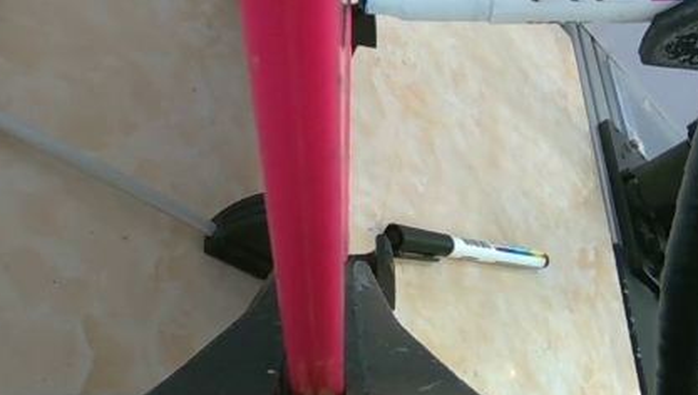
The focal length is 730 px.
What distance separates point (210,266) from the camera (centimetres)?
approx. 23.1 centimetres
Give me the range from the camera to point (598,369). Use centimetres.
approx. 41.5 centimetres
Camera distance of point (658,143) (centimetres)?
approx. 82.1 centimetres
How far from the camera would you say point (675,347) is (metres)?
approx. 0.098 metres
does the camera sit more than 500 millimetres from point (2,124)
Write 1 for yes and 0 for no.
0
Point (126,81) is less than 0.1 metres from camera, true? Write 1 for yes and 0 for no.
0
